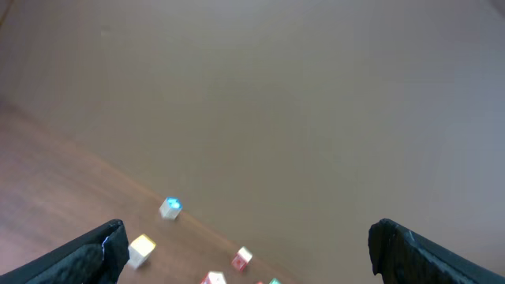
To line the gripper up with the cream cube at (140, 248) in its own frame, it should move 0.175 meters to the left and 0.252 meters down.
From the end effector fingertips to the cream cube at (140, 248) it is 0.374 meters.
